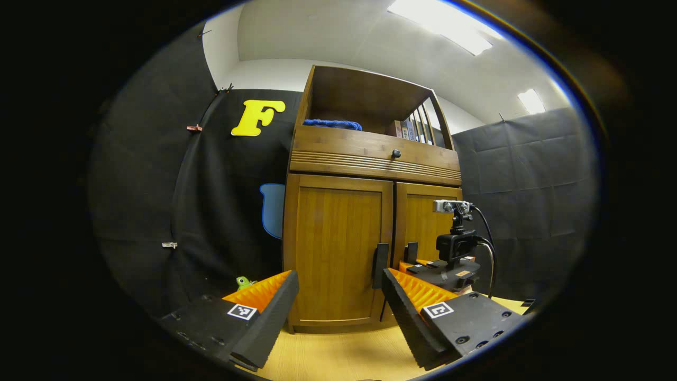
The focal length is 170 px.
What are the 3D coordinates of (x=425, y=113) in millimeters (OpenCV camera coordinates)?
(468, -477, 720)

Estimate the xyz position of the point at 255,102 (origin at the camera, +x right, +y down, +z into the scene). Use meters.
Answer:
(-0.534, -0.670, 0.866)

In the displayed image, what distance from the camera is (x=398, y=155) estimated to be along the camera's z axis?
45.7cm

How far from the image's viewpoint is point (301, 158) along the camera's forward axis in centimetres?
43.2

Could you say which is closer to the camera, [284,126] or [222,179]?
[222,179]

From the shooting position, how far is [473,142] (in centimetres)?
106.7

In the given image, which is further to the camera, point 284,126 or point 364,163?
point 284,126

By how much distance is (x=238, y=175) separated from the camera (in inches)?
30.66

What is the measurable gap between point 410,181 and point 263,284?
0.479 meters

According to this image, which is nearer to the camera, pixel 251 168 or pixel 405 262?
pixel 405 262

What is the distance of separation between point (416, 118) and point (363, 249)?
0.860m

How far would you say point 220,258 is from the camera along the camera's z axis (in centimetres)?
68.3

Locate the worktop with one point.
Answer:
[339, 354]

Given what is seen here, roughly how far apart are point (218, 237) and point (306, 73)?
1.593 m

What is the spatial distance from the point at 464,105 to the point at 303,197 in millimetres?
3131

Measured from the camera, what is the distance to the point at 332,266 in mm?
407

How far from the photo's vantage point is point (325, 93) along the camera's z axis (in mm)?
750

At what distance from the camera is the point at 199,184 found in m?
0.685
